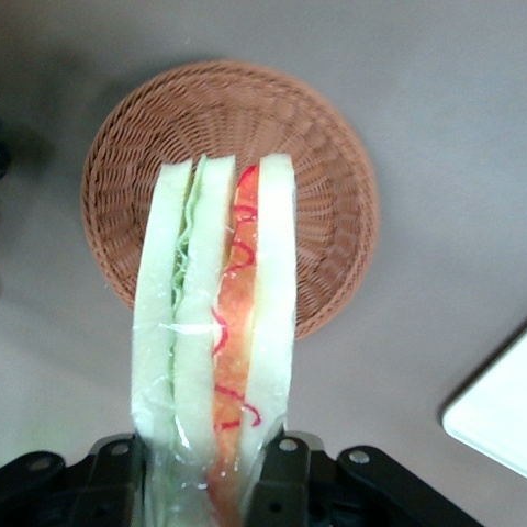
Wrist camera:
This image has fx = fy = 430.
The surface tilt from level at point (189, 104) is 57°.
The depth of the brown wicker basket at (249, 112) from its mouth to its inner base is 43 millimetres.
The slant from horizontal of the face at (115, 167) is 60°.
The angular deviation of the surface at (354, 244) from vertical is 32°.
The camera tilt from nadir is 23°.
